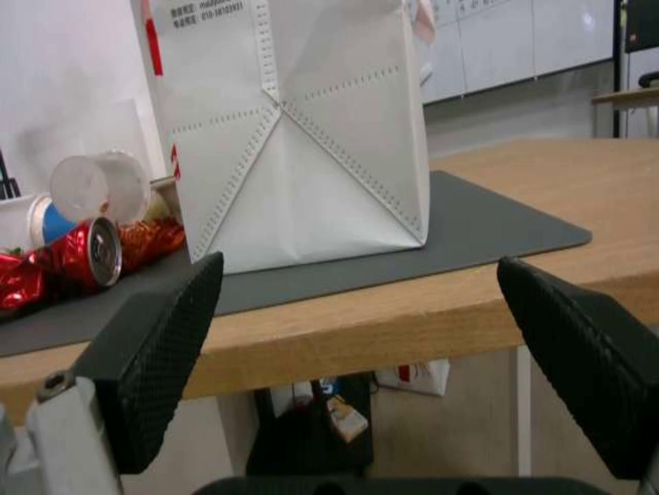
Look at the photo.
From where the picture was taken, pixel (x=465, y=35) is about 234.0 cm away.
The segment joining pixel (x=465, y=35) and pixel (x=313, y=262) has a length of 257.2 cm.
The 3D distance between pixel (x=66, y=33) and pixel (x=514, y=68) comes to 258.0 cm.
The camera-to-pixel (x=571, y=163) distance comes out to 39.9 cm.
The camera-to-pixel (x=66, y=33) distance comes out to 81.4 cm.
